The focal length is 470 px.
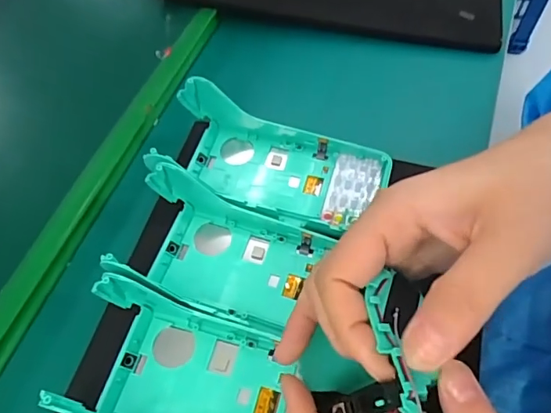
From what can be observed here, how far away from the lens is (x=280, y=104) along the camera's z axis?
49.5 centimetres

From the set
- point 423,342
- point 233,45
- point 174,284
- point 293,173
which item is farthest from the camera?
point 233,45

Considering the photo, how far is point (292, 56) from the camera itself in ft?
1.553

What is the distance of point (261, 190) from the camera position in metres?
0.361

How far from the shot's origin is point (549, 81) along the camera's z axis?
32.0cm

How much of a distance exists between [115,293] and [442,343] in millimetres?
206

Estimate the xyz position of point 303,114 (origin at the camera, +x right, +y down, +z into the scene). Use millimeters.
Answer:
(30, -99, 498)

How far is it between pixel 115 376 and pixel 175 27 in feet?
1.058

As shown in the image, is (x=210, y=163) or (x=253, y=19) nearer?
(x=210, y=163)

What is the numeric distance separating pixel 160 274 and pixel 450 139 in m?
0.320

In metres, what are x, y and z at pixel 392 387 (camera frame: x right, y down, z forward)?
(0.045, 0.070, 0.185)

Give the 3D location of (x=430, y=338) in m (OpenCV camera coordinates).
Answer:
(0.058, 0.049, 0.177)

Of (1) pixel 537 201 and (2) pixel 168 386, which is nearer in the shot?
(1) pixel 537 201

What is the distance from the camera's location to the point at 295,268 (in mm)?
332

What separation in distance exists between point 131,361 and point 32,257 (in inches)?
4.50

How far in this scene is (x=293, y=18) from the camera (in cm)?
45.9

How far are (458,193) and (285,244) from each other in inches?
6.43

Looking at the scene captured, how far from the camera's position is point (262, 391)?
0.964 feet

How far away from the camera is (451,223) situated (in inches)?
7.64

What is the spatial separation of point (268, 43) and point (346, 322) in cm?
35.6

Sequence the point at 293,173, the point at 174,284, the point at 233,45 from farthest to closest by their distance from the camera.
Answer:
the point at 233,45, the point at 293,173, the point at 174,284

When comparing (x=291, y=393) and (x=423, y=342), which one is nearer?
(x=423, y=342)

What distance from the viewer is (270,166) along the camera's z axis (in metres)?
0.376
